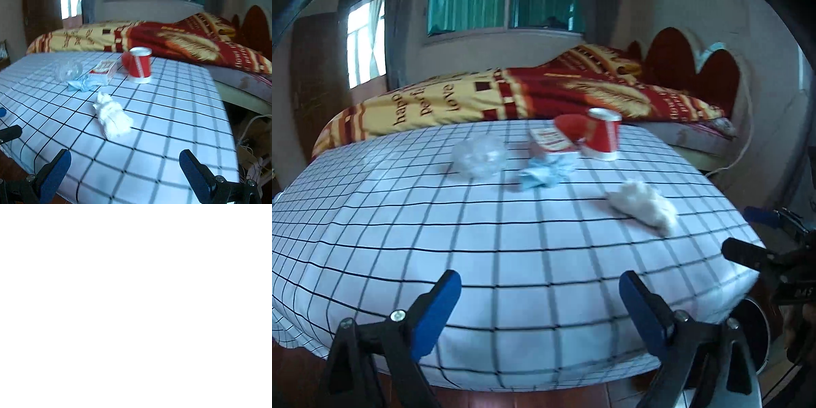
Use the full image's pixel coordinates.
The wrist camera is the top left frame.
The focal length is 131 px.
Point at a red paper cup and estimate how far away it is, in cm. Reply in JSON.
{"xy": [140, 65], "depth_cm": 29.9}
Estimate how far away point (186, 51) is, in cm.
46.3
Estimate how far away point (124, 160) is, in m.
0.169
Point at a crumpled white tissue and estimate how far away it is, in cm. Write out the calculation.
Location: (114, 118)
Edge pixels: (102, 93), (122, 135)
Size in pixels = √((122 − 102)² + (135 − 93)²) = 47 px
Real size ≈ 7.6 cm
Distance from the camera = focal length × real size / size in pixels = 131 × 7.6 / 47 = 21.2 cm
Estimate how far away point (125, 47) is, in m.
0.547
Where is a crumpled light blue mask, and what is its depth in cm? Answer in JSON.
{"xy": [81, 85], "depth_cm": 29.5}
